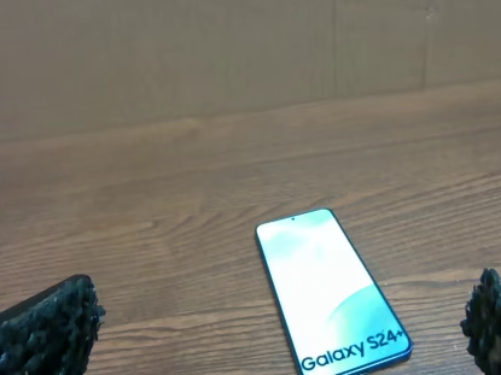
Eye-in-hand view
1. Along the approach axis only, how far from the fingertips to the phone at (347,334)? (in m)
0.110
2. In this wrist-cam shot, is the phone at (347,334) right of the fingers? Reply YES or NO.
YES
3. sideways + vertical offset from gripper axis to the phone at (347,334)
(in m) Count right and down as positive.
(0.038, 0.146)
